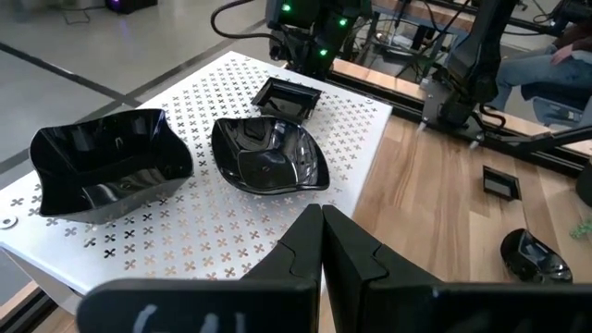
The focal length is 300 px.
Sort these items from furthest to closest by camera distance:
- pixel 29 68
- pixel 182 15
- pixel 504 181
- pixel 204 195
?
pixel 182 15 → pixel 29 68 → pixel 504 181 → pixel 204 195

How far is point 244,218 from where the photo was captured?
217mm

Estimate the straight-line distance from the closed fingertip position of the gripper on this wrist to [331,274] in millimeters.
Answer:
27

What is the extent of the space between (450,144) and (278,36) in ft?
1.29

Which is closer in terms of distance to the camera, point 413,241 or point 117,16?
point 413,241

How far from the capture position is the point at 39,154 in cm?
19.0

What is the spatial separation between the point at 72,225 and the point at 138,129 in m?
0.08

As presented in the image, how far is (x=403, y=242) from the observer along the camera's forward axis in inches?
16.23

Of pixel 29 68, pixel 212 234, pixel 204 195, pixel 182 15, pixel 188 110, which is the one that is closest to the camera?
pixel 212 234

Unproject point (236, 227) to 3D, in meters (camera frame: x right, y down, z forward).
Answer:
(-0.044, 0.041, 0.212)

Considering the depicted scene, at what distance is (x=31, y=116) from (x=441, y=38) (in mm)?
2802

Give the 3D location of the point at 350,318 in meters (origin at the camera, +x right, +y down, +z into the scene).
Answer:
(0.012, 0.035, 0.070)

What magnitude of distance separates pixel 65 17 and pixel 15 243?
3456mm

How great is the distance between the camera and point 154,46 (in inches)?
99.29

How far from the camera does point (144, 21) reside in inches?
112.15

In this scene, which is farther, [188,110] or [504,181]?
[504,181]

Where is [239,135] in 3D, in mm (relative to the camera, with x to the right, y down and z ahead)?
(-50, -28, 253)

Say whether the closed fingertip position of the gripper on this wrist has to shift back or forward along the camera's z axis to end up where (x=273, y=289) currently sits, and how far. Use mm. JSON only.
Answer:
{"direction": "back", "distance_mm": 75}

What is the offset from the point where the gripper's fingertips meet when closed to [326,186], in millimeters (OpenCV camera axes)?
(10, -7, 110)

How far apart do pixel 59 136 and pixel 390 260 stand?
23.5cm

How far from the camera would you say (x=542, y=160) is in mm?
585

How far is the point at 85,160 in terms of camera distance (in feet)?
0.71

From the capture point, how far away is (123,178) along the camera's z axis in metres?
0.23

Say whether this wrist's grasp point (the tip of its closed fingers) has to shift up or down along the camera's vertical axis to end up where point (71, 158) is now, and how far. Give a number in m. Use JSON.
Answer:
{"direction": "up", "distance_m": 0.027}

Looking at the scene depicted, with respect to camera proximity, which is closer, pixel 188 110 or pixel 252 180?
pixel 252 180

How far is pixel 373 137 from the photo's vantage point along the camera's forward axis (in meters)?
0.31

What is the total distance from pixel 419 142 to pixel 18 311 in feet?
2.02
